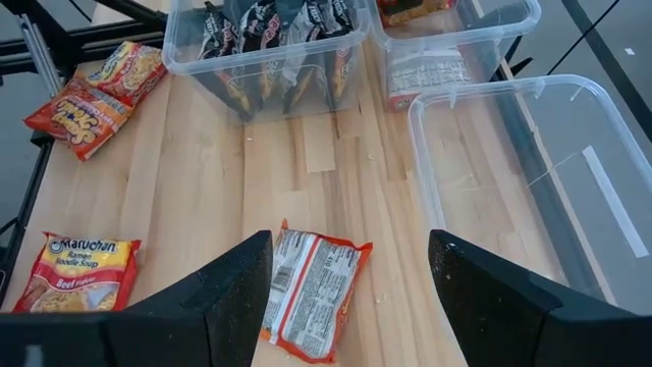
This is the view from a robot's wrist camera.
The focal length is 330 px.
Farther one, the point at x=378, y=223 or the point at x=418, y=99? the point at x=378, y=223
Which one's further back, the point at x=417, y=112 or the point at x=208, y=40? the point at x=208, y=40
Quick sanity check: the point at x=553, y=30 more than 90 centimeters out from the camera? yes
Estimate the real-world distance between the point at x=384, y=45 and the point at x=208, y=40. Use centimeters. 25.5 centimeters
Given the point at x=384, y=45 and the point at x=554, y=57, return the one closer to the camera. the point at x=384, y=45
